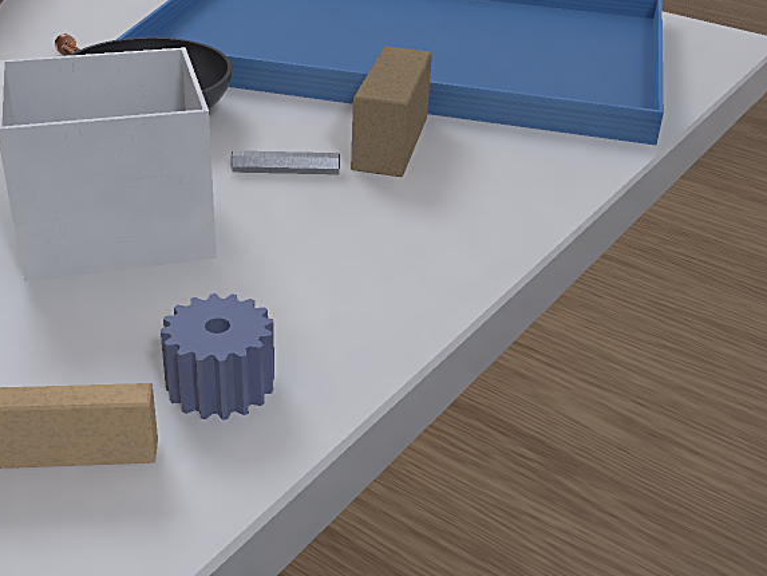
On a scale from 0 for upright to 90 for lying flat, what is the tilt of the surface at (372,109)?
0°

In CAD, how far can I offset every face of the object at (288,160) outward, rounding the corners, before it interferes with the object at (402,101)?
0.2 inches

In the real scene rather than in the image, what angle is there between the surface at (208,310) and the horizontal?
0°

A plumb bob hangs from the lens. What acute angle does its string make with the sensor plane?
35°

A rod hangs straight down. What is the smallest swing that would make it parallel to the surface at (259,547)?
0°

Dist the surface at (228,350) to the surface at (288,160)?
6.2 inches

